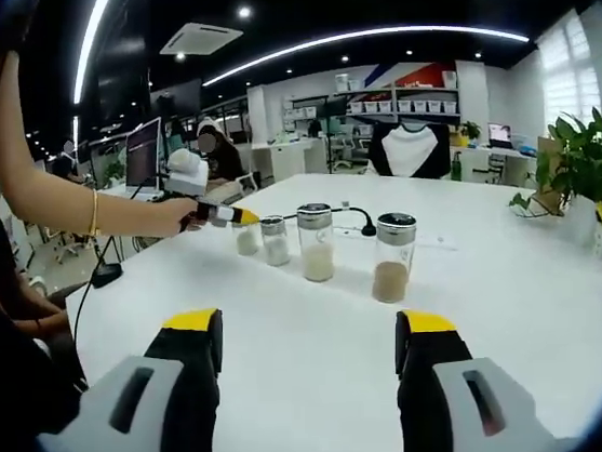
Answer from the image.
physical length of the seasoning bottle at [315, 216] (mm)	131
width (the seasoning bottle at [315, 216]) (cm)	5
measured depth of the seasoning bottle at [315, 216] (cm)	34
